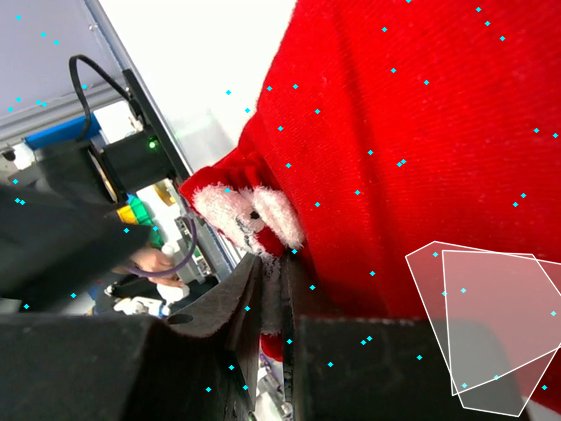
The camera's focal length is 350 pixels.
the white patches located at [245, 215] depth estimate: 13.2 cm.
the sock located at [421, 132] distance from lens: 6.5 cm.
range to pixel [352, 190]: 8.7 cm.
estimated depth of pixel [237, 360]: 6.1 cm.
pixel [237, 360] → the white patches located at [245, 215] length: 7.5 cm.
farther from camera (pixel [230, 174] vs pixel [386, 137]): Pixel [230, 174].
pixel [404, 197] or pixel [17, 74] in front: Pixel [404, 197].
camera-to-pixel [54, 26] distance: 54.1 cm.
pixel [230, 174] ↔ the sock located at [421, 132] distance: 8.7 cm.
